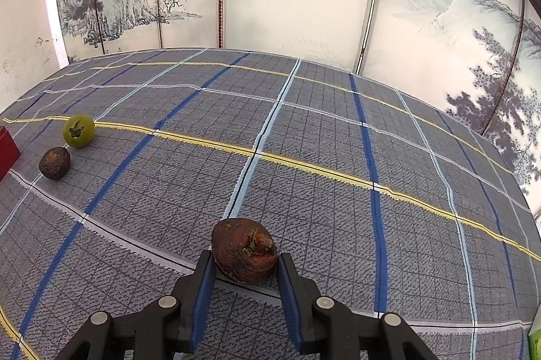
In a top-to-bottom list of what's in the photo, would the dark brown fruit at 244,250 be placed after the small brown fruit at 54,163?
Yes
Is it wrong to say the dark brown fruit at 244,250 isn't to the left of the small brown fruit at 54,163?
No
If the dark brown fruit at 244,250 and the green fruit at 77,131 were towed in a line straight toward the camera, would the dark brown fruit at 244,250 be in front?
Yes
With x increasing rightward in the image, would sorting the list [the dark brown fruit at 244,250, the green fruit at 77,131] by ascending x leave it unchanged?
No
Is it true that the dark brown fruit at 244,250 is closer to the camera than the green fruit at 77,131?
Yes
